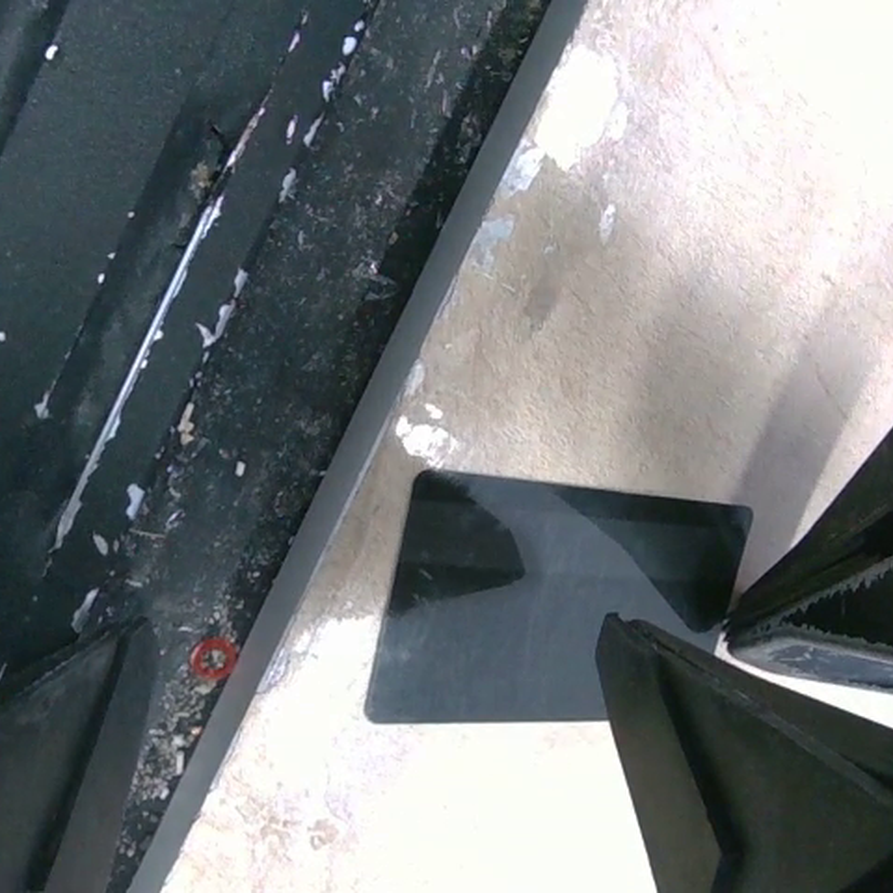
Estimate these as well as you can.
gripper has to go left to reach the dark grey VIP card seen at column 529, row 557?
no

